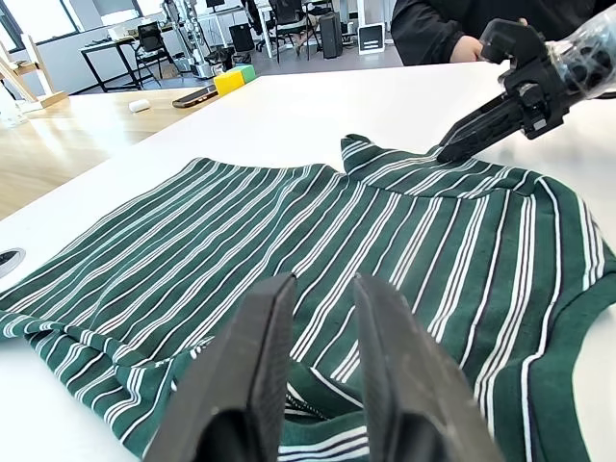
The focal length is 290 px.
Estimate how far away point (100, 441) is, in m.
0.162
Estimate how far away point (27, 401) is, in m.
0.184
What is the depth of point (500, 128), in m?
0.264
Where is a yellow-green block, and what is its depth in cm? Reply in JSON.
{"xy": [233, 79], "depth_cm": 70.6}
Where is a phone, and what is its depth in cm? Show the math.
Location: (200, 94)
Edges: (174, 107), (216, 89)
Span in pixels = sqrt((216 - 174)^2 + (107 - 89)^2) = 46 px
Physical span ≈ 11.6 cm
Depth = focal length * physical span / span in pixels = 290 * 11.6 / 46 = 73.1 cm
